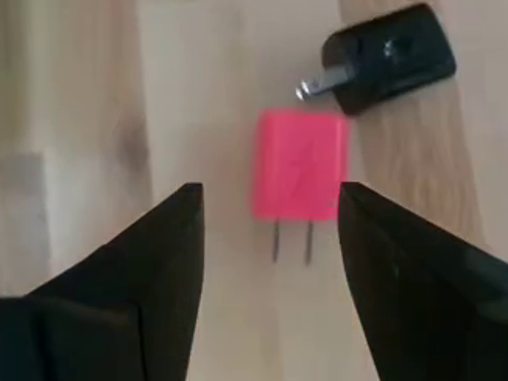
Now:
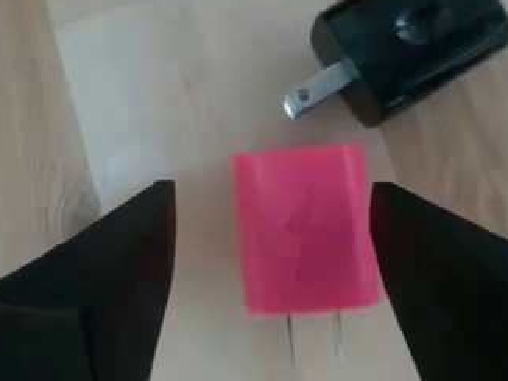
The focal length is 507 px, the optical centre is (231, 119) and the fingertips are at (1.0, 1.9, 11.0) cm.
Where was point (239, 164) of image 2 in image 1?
[263, 116]
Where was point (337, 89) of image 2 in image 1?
[338, 83]
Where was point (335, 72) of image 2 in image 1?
[339, 72]
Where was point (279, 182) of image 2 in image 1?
[290, 133]
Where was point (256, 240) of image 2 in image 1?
[270, 166]
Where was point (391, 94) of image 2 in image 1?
[371, 95]
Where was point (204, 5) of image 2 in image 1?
[251, 9]
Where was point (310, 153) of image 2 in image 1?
[315, 119]
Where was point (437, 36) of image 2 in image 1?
[407, 61]
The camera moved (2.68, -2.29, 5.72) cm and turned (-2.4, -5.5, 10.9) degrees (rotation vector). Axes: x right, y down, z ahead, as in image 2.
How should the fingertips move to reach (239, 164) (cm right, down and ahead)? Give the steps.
Match in image 1: (263, 116)
Lens distortion: small
Corrected for the turn = (263, 116) rotated by (2.4, 5.5, -10.9) degrees = (309, 84)
Disparity in y = 84 - 164 = -80 px
Pixels from centre = 84 - 119 = -35 px
Depth = (focal length * move down - pixels from centre * move ahead) / disparity = (507 * (-2.29) - (-35) * 5.72) / (-80) = (-1161.03 - (-200.2)) / (-80) = -960.83 / (-80) = 12.0 cm
Right of the camera = (x - centre x) * depth / focal length = (239 - 231) * 12.0 / 507 = 0.2 cm
Down from the camera = (y - centre y) * depth / focal length = (164 - 119) * 12.0 / 507 = 1.1 cm
From the fingertips = (right, down, depth) - fingertips = (0.2, 1.1, 12.0) - (1.0, 1.9, 11.0) = (-0.8, -0.8, 1.0) cm
Would closing now pinch that exact spot? maybe
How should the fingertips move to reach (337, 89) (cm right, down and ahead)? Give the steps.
Match in image 1: (338, 83)
Lens distortion: small
Corrected for the turn = (338, 83) rotated by (2.4, 5.5, -10.9) degrees = (379, 36)
Disparity in y = 36 - 89 = -53 px
Pixels from centre = 36 - 119 = -83 px
Depth = (focal length * move down - pixels from centre * move ahead) / disparity = (507 * (-2.29) - (-83) * 5.72) / (-53) = (-1161.03 - (-474.76)) / (-53) = -686.27 / (-53) = 12.9 cm
Right of the camera = (x - centre x) * depth / focal length = (337 - 231) * 12.9 / 507 = 2.7 cm
Down from the camera = (y - centre y) * depth / focal length = (89 - 119) * 12.9 / 507 = -0.8 cm
From the fingertips = (right, down, depth) - fingertips = (2.7, -0.8, 12.9) - (1.0, 1.9, 11.0) = (1.7, -2.7, 1.9) cm
Would closing now pinch that exact spot? no
